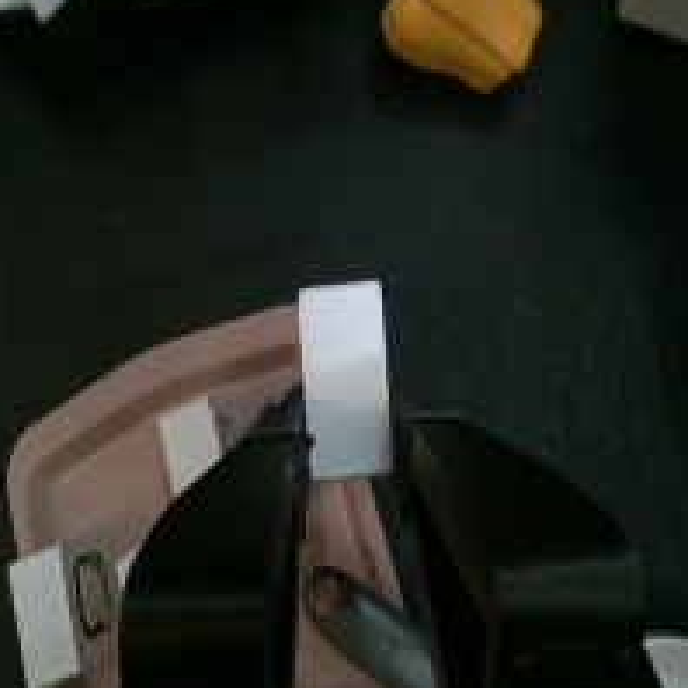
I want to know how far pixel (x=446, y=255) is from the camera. Around 24.8 centimeters.
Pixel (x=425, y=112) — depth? Maybe 25.7 centimeters.
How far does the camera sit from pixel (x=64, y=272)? Its depth is about 25.9 centimeters.
